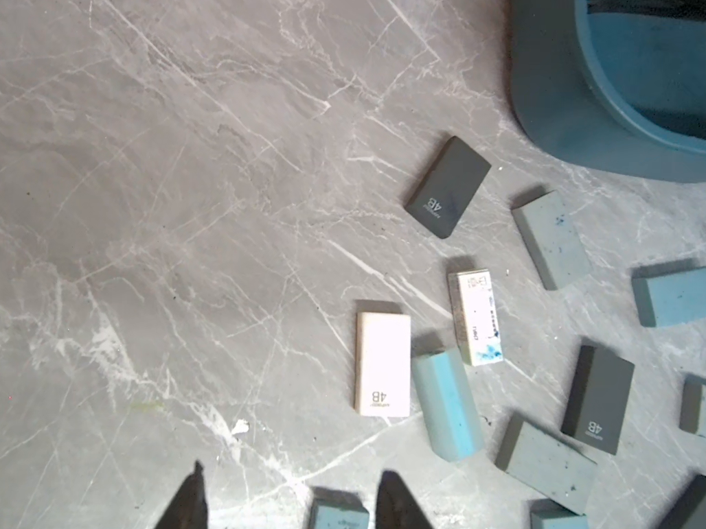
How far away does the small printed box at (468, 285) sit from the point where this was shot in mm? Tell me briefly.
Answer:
224 millimetres from the camera.
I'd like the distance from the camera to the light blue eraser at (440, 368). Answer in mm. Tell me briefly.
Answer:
214 millimetres from the camera.
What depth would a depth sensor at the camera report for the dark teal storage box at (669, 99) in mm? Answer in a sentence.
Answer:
I'd estimate 271 millimetres.
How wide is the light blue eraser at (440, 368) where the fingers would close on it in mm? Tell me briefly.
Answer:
Somewhere near 24 millimetres.
